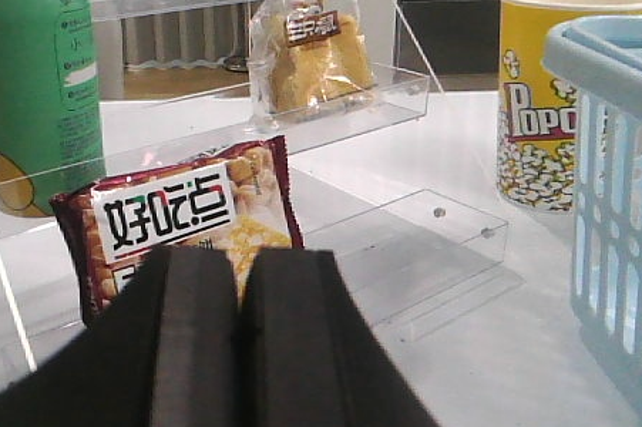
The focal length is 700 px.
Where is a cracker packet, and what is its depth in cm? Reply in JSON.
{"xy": [187, 229], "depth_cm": 37.1}
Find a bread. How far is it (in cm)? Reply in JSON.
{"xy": [313, 49], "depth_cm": 49.8}
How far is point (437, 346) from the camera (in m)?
0.429
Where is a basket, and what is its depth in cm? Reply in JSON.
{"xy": [641, 187], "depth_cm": 34.2}
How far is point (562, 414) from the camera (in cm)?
37.1
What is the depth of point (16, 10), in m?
0.343
